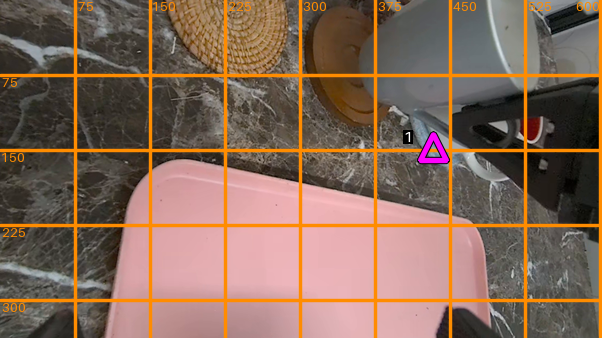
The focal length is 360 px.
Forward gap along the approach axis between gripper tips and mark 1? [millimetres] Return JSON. {"result_mm": 278}
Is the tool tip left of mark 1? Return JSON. {"result": true}
